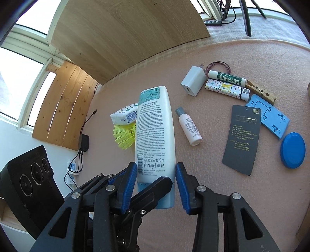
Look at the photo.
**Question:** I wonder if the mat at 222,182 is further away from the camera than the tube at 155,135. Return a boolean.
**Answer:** True

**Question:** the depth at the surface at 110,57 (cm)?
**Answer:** ~37.7 cm.

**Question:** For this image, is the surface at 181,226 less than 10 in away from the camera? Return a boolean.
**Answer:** True

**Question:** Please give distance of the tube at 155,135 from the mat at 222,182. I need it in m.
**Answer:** ~0.121 m.

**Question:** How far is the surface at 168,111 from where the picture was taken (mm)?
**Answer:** ~127 mm.

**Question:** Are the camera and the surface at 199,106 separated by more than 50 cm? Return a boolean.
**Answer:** False

